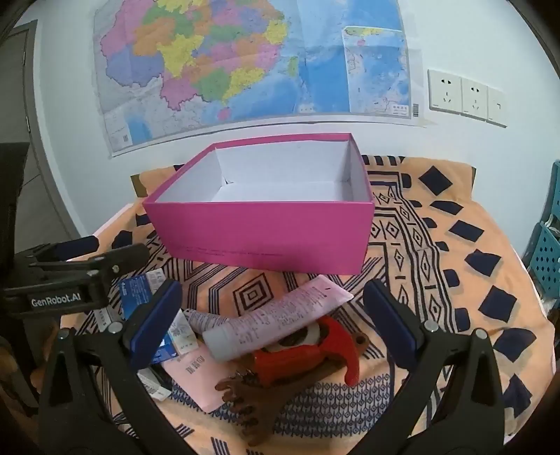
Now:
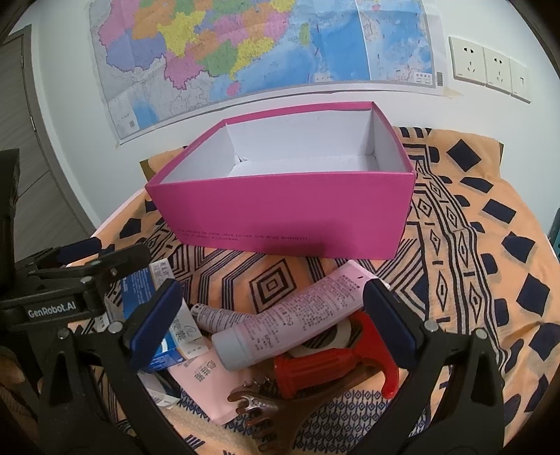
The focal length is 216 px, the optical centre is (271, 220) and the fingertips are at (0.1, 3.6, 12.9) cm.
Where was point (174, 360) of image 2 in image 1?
[169, 354]
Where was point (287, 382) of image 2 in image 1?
[266, 373]
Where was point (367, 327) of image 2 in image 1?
[334, 328]
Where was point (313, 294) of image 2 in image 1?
[287, 301]
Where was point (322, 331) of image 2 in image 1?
[295, 331]
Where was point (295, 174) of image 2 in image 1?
[276, 201]
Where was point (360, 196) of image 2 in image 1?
[327, 221]
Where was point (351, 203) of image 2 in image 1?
[320, 227]
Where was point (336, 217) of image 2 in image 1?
[309, 239]
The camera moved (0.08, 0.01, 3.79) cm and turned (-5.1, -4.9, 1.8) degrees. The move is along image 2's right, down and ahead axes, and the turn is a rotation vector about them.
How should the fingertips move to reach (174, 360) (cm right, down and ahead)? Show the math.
Same point in image 1: (169, 354)
Lens distortion: noticeable, but triangulation still works here
Without the rotation = (169, 354) rotated by (5.1, 4.9, -1.8) degrees = (199, 327)
Disparity in y = 327 - 360 = -33 px
Pixels from centre = 327 - 220 = 107 px
Depth = (focal length × move down - pixels from centre × move ahead) / disparity = (216 × 0.01 - 107 × 3.79) / (-33) = (2.16 - 405.53) / (-33) = -403.37 / (-33) = 12.2 cm
Right of the camera ≈ -7.1 cm
Down from the camera ≈ 10.3 cm
Offset = (right, down, depth) - fingertips = (-7.1, 10.3, 12.2) - (0.1, 3.6, 12.9) = (-7.2, 6.7, -0.7) cm
Between the fingers? no
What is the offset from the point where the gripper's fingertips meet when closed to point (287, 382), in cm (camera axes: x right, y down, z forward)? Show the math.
Same point in image 1: (266, 373)
Lens distortion: too large to triangulate
Depth ≈ 11.2 cm
Right of the camera ≈ 1.1 cm
Down from the camera ≈ 10.7 cm
Offset = (right, down, depth) - fingertips = (1.1, 10.7, 11.2) - (0.1, 3.6, 12.9) = (1.0, 7.1, -1.7) cm
Between the fingers? no
